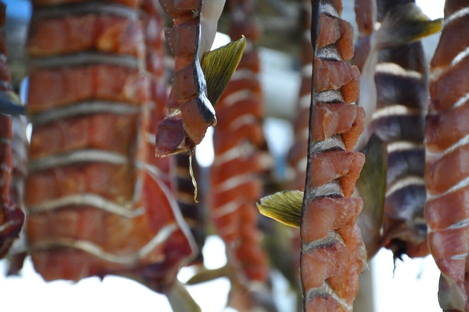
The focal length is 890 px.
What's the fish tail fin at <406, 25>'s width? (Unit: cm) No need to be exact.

4 cm

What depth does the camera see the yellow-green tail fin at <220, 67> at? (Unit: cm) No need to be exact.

79 cm

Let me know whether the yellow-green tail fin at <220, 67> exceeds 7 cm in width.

no

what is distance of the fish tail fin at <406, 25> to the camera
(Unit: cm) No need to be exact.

101 cm

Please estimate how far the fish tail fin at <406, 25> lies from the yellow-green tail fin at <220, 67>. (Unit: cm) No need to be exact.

31 cm

